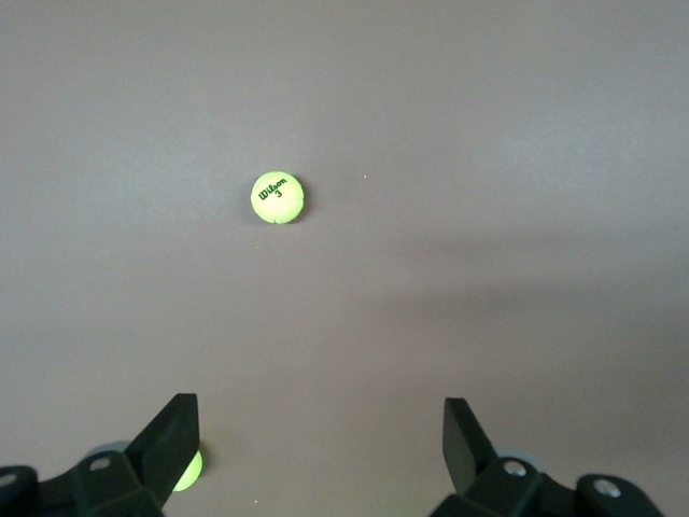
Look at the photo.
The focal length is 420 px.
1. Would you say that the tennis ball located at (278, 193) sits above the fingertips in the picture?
Yes.
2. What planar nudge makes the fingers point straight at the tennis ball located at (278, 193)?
Left 7.8 centimeters, then up 11.8 centimeters.
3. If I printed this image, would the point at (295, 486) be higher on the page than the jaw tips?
No.
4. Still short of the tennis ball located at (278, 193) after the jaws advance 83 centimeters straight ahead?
No.
